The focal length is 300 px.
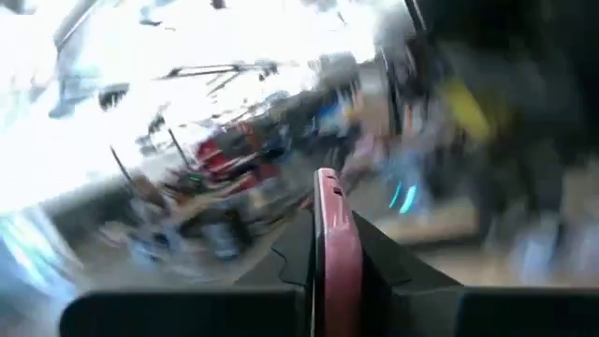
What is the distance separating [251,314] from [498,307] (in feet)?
0.094

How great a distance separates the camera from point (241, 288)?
35 millimetres

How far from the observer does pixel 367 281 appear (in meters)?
0.068

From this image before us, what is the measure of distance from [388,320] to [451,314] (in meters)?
0.023

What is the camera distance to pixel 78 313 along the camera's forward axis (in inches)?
1.40

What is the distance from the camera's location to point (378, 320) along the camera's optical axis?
6.2cm

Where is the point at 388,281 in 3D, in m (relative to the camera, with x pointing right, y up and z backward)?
(0.017, -0.022, -0.060)

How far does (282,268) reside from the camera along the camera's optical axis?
0.065 m

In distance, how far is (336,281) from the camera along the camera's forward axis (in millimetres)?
69

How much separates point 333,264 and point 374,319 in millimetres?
14

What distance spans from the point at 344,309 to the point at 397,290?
1.8 centimetres

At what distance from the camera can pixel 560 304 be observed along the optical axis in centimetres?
3.5

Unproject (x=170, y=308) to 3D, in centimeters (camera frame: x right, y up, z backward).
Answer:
(-1.5, -1.6, -3.5)

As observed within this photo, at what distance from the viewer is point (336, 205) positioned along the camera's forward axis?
0.091 meters

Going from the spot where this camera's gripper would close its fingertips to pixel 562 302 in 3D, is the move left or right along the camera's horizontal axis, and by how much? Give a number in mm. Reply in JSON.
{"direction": "right", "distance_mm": 20}

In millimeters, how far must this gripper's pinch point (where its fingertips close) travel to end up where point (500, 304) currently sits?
76

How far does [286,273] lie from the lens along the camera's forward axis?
2.48 inches

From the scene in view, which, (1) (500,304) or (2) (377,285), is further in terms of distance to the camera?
(2) (377,285)

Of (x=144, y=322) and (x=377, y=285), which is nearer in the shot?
(x=144, y=322)

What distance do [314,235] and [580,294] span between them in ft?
0.185

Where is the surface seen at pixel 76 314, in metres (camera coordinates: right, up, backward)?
(-0.027, -0.017, -0.035)

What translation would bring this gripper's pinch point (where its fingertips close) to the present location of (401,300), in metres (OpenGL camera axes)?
(0.007, -0.003, 0.058)

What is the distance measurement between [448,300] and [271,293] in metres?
0.022
